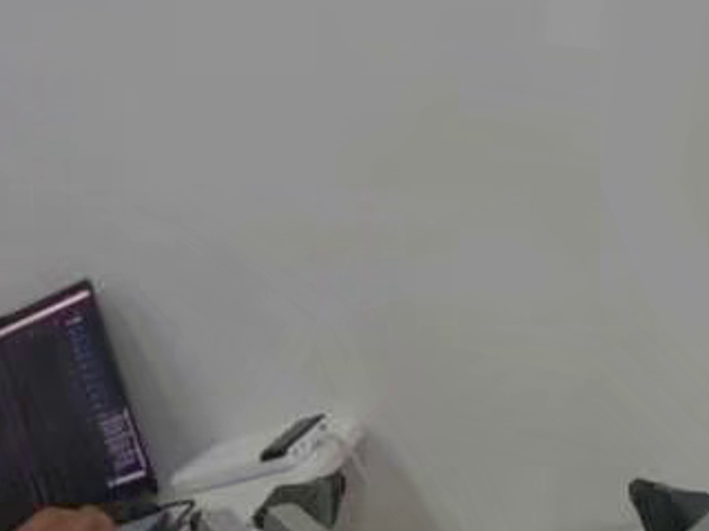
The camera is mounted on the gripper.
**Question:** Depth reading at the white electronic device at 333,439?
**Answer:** Approx. 72.2 cm

